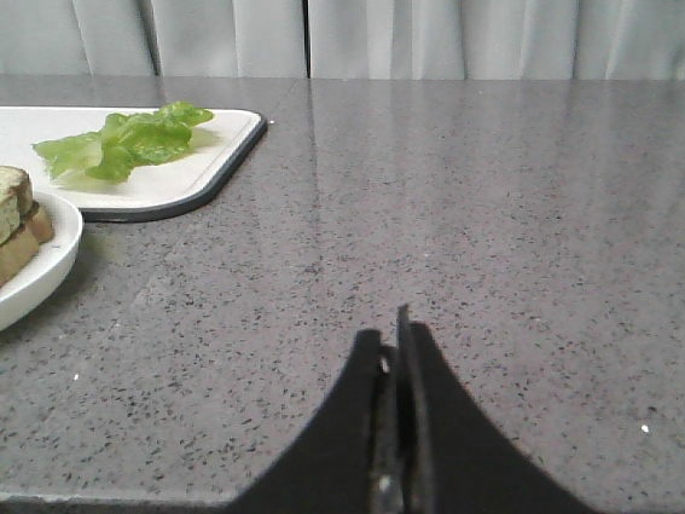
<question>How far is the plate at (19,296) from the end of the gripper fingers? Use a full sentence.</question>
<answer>The distance separating the plate at (19,296) from the fingertips is 8.8 inches.</answer>
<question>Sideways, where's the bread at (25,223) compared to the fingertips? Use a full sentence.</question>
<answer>The arm's lateral step to align the jaws with the bread at (25,223) is 7.9 inches to the left.</answer>
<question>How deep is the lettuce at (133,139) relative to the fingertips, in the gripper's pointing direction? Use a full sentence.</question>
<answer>Along the gripper's pointing direction, the lettuce at (133,139) lies ahead of the fingertips by 13.9 inches.</answer>
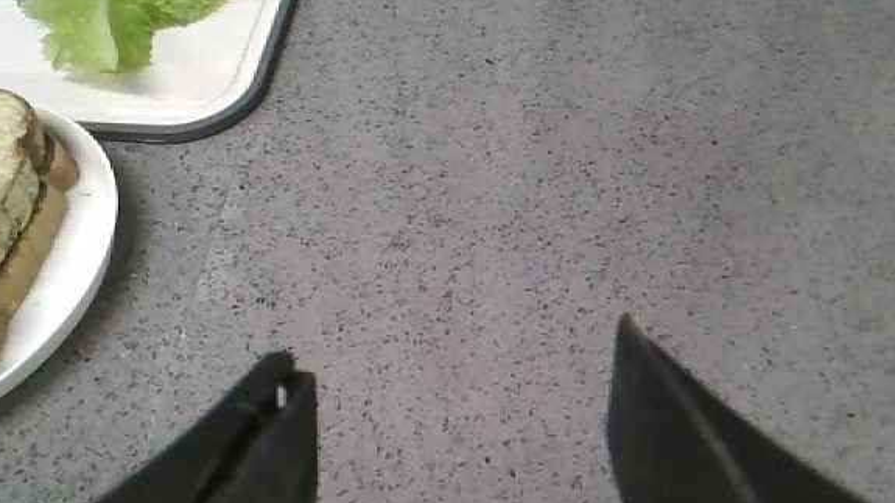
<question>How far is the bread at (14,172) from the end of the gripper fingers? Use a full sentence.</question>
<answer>The distance separating the bread at (14,172) from the fingertips is 10.9 inches.</answer>
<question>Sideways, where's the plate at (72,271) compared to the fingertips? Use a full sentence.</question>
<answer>The arm's lateral step to align the jaws with the plate at (72,271) is 6.4 inches to the left.</answer>
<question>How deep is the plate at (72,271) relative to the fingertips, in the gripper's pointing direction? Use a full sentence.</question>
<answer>Along the gripper's pointing direction, the plate at (72,271) lies ahead of the fingertips by 7.8 inches.</answer>
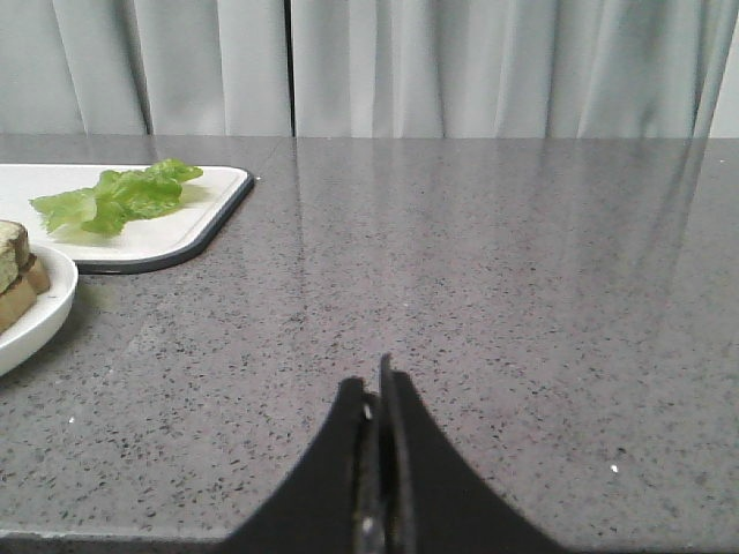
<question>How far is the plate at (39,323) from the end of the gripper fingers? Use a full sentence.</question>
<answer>The distance separating the plate at (39,323) from the fingertips is 9.0 inches.</answer>
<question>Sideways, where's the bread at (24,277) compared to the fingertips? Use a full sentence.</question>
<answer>The arm's lateral step to align the jaws with the bread at (24,277) is 7.8 inches to the left.</answer>
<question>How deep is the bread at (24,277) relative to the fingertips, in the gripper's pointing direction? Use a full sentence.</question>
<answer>Along the gripper's pointing direction, the bread at (24,277) lies ahead of the fingertips by 8.0 inches.</answer>
